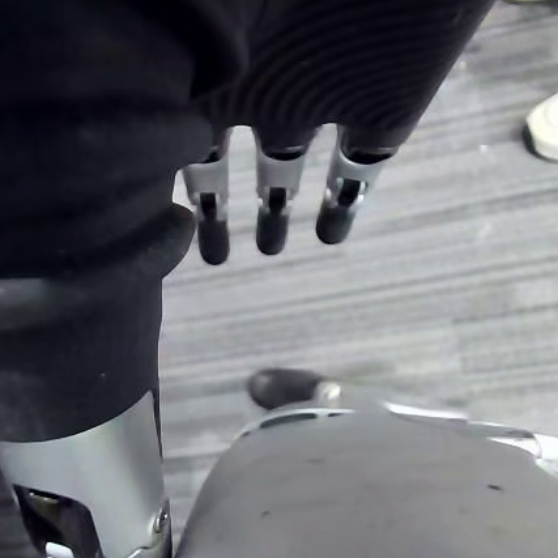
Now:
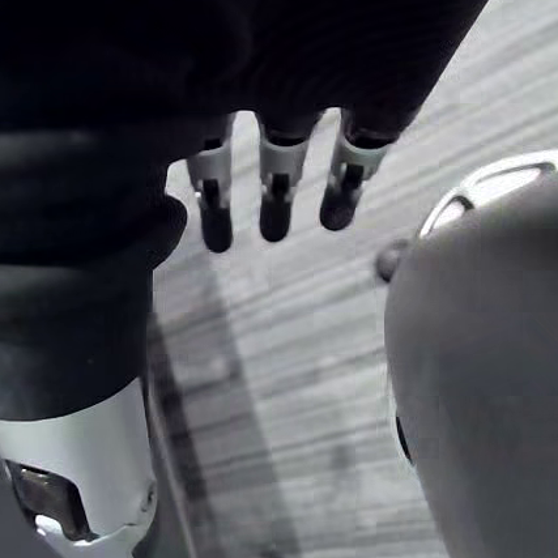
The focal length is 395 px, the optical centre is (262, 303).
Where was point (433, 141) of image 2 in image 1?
[313, 264]
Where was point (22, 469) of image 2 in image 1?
on the gripper
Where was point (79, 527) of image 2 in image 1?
on the gripper
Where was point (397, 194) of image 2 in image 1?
[278, 303]
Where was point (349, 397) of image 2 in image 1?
hidden
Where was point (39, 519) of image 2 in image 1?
on the gripper
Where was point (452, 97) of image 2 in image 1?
hidden
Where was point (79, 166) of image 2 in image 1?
on the gripper
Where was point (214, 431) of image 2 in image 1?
hidden
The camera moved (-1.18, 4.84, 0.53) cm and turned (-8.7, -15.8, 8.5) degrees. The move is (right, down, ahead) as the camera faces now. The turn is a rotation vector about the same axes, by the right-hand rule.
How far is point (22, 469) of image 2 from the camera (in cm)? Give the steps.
Match in image 1: it moves with the camera, so can't triangulate
Depth: about 6.2 cm
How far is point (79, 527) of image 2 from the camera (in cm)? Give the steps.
Match in image 1: it moves with the camera, so can't triangulate
Depth: about 7.0 cm
